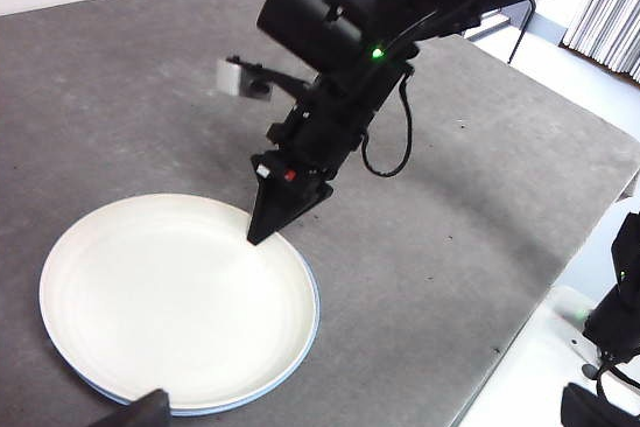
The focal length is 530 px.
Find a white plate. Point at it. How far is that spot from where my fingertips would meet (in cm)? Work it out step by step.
Where the fingertips would meet: pixel (372, 400), depth ≈ 12.3 cm
White plate: pixel (161, 296), depth ≈ 46.7 cm
Forward = object depth − fingertip depth = 46.7 − 12.3 = 34.4 cm
Right of the fingertips ≈ -18.2 cm
Down from the fingertips ≈ -0.9 cm
Straight-line distance = √(forward² + right² + down²) = √(34.4² + (-18.2)² + (-0.9)²) = 38.9 cm
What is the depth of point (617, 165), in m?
0.868
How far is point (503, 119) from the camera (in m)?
0.876
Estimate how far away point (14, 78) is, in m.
0.640
